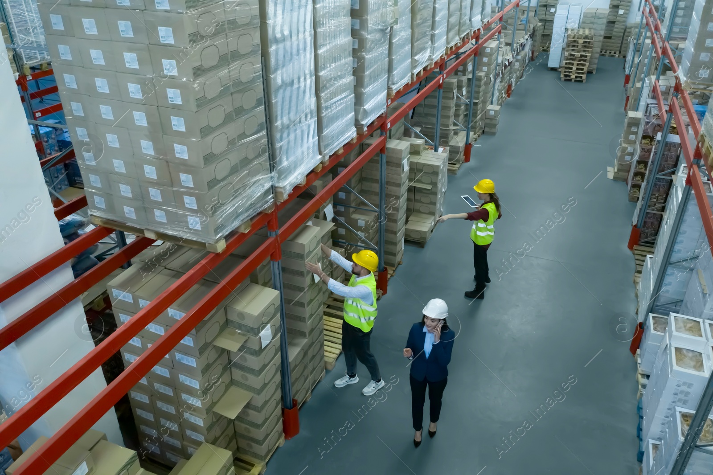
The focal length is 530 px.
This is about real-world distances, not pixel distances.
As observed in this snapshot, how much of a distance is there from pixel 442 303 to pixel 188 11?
295cm

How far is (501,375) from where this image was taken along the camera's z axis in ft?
20.8

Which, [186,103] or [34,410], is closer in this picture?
[34,410]

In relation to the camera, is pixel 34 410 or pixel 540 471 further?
pixel 540 471

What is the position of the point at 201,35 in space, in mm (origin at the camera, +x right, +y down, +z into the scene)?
(-951, -1235, 3270)

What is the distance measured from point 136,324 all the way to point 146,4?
6.24 feet

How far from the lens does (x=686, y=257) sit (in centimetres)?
624

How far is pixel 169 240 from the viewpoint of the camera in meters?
4.04

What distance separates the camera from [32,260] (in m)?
3.90

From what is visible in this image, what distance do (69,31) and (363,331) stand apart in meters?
3.74

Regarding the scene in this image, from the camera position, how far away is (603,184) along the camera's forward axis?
1104 cm

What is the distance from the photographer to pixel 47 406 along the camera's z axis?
9.04ft

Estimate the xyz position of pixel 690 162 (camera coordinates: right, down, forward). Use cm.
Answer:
(374, -84, 599)

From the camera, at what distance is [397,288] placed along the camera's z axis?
7.87 metres

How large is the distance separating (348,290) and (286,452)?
1771 millimetres

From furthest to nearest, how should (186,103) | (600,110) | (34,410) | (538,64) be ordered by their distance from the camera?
(538,64) → (600,110) → (186,103) → (34,410)

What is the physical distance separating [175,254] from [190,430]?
5.20 feet

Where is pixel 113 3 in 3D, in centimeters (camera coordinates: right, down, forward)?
(-148, -142, 325)

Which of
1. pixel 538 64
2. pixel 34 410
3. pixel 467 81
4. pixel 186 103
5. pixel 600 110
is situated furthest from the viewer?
pixel 538 64

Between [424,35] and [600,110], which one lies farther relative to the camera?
[600,110]

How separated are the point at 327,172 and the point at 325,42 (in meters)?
2.24

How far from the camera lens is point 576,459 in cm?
533

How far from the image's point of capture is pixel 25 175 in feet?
12.2
